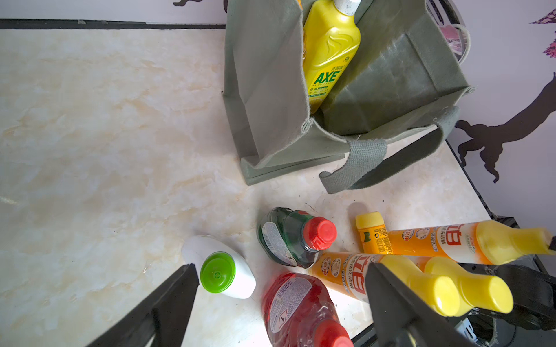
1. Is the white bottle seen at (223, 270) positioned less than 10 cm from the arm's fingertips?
yes
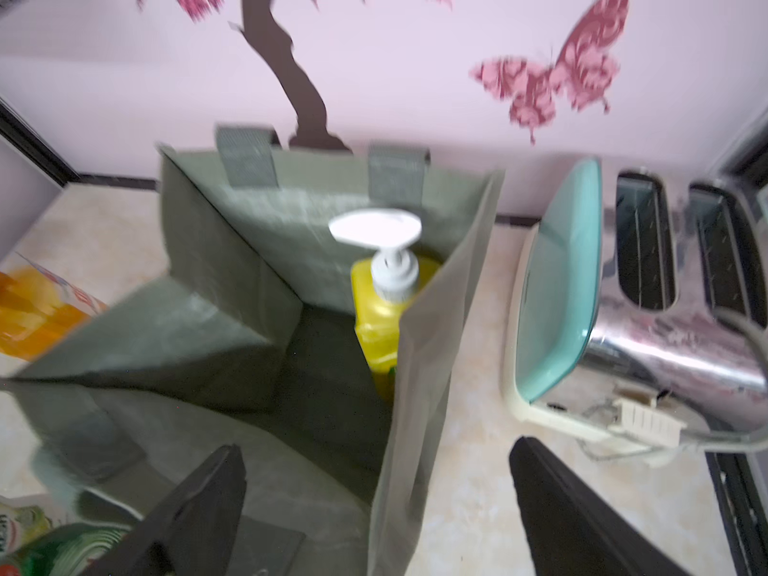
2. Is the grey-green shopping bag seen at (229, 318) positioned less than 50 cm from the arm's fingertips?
yes
